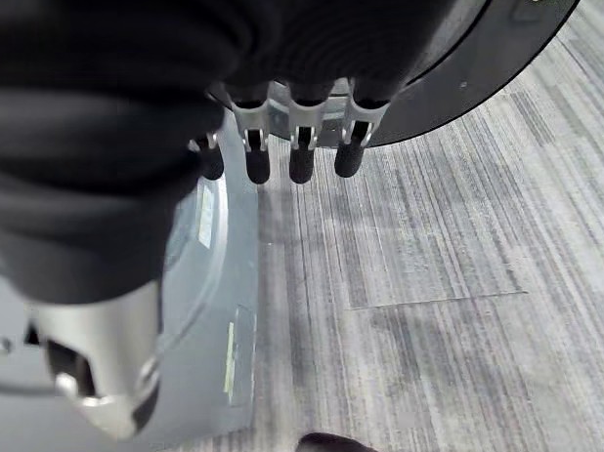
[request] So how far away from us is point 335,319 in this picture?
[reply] 501 millimetres
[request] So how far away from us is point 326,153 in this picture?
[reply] 686 millimetres
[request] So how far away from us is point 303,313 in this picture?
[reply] 517 millimetres
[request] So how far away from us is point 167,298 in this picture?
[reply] 350 millimetres
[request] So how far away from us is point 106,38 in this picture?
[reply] 49 millimetres
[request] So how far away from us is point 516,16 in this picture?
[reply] 232 millimetres
